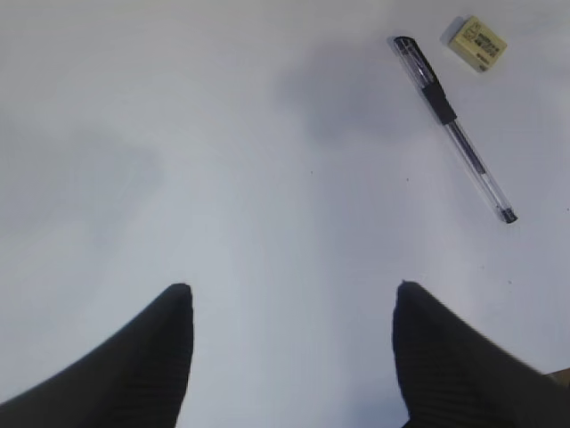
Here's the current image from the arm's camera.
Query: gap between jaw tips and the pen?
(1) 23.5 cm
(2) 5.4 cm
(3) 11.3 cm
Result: 1
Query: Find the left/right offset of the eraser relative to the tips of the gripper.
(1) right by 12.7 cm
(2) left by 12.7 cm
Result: 1
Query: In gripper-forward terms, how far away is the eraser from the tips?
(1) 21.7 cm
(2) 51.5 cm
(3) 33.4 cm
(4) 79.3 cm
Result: 1
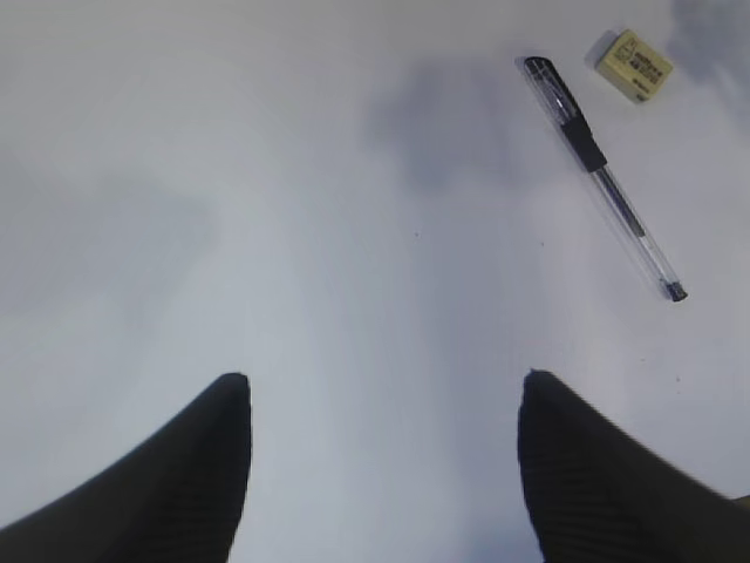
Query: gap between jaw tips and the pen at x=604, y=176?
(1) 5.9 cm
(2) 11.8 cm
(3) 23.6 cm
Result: 3
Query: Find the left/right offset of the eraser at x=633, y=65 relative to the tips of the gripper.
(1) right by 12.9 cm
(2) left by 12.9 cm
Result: 1
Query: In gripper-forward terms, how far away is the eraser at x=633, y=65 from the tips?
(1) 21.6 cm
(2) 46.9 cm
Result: 1
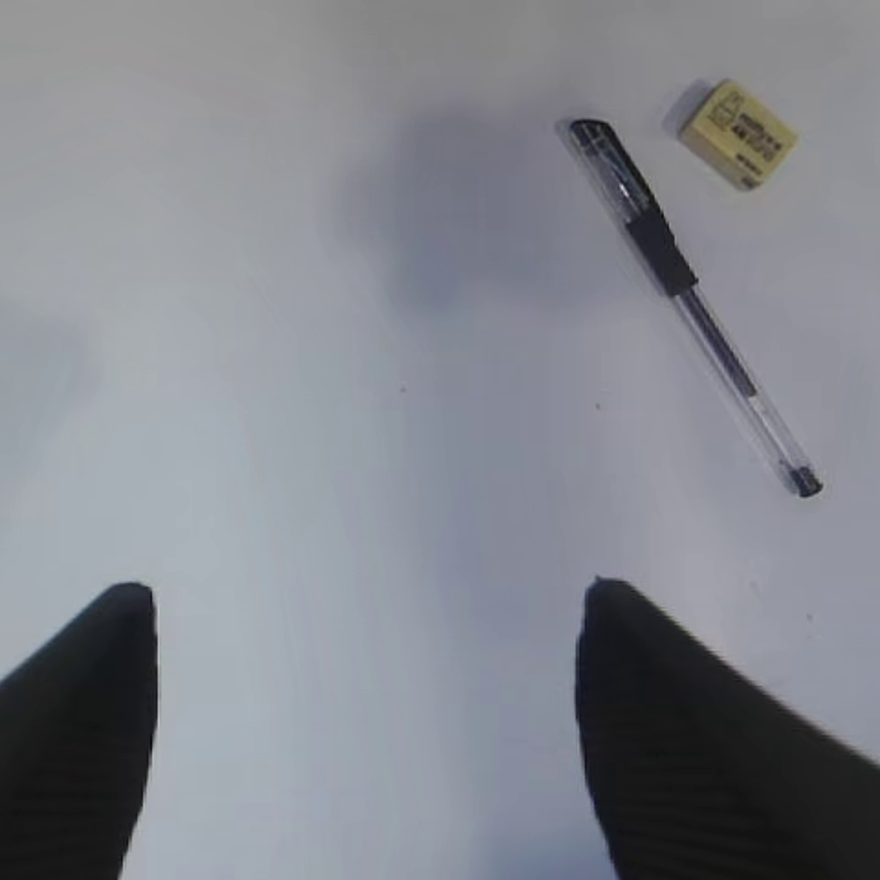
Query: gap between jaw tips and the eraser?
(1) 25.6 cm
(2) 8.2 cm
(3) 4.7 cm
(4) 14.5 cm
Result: 1
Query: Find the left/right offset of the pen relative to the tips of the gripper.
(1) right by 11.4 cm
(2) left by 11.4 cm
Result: 1
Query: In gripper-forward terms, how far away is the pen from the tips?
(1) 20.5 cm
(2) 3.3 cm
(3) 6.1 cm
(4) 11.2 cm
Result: 1
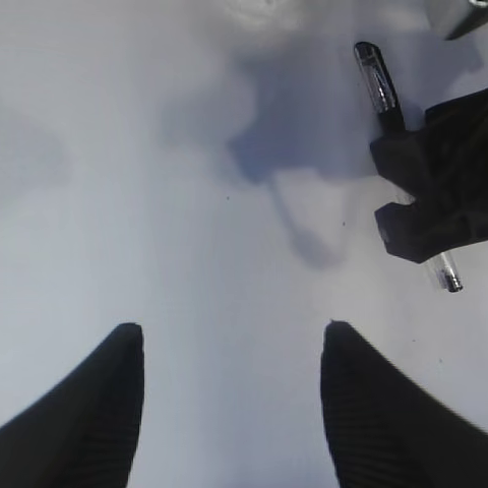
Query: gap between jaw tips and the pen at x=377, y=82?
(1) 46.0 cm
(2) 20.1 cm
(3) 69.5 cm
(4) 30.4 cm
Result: 2
